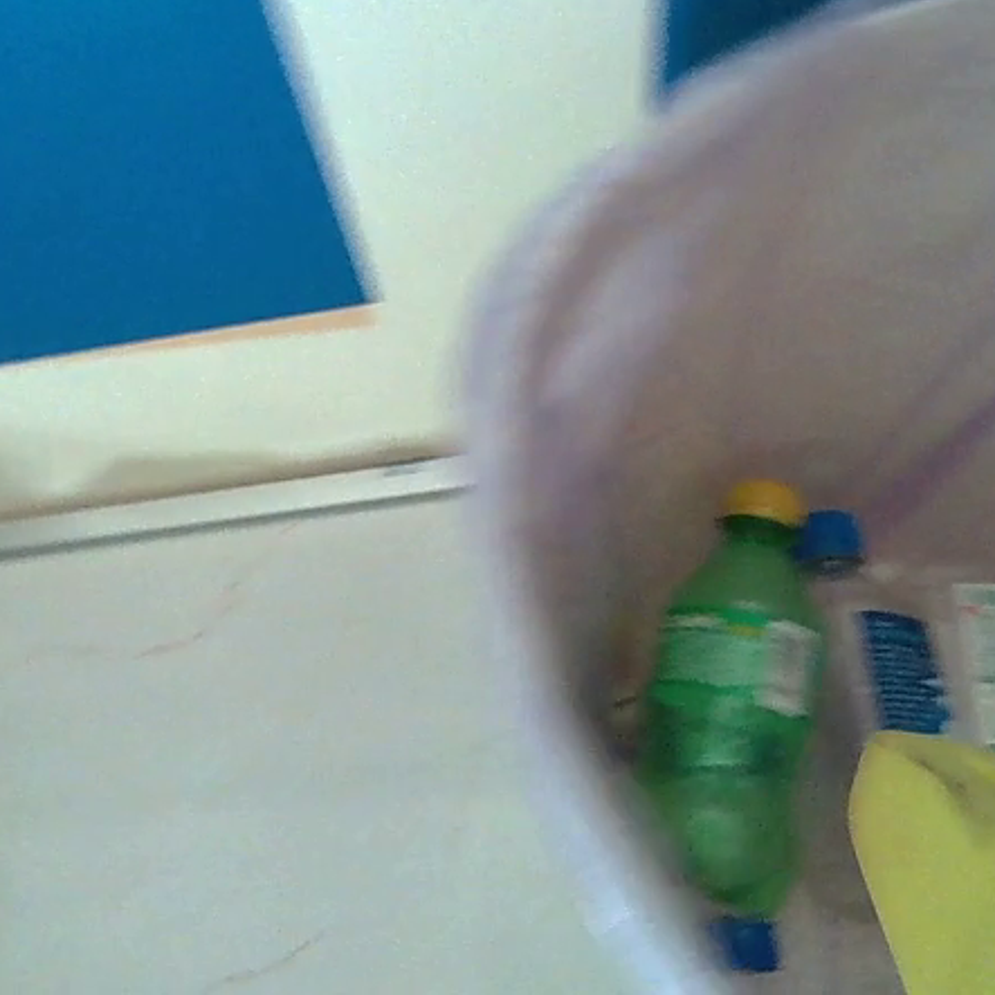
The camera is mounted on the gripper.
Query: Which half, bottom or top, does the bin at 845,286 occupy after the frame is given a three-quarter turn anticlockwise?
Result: Bottom
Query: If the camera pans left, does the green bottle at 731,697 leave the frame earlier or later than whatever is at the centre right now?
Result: Earlier
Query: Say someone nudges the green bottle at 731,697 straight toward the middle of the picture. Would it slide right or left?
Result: Left
